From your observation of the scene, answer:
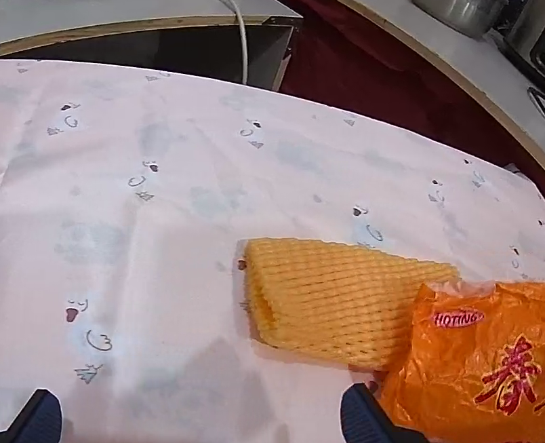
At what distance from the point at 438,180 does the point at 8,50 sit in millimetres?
429

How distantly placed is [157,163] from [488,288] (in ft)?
0.632

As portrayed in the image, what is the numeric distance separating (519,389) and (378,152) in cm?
21.2

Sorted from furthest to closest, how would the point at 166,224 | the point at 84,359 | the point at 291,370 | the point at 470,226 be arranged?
the point at 470,226 > the point at 166,224 > the point at 291,370 > the point at 84,359

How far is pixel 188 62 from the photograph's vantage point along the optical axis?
0.526m

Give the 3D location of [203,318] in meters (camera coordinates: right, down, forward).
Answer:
(-0.031, 0.044, 0.183)

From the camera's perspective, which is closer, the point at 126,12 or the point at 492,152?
the point at 126,12

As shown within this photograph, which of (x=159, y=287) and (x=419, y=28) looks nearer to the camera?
(x=159, y=287)

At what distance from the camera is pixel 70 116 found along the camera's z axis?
0.827 ft

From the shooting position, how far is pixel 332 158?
0.968ft

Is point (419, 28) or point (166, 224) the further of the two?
point (419, 28)

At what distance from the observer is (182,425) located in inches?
5.82

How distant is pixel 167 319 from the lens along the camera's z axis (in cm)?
17.7

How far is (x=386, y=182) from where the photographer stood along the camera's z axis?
29.7 centimetres

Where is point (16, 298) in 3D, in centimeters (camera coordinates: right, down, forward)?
(-11.4, 3.3, 16.0)

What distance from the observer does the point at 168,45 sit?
1.610 ft

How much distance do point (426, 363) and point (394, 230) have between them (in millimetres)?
117

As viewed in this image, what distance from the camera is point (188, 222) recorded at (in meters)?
0.218

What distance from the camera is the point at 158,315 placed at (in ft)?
0.582

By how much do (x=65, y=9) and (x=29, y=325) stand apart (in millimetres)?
428

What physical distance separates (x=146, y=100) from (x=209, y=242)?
13.4 centimetres

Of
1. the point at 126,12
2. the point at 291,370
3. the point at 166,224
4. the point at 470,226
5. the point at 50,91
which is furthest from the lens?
the point at 126,12

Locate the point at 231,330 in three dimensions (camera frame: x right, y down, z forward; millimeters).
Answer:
(-18, 49, 184)
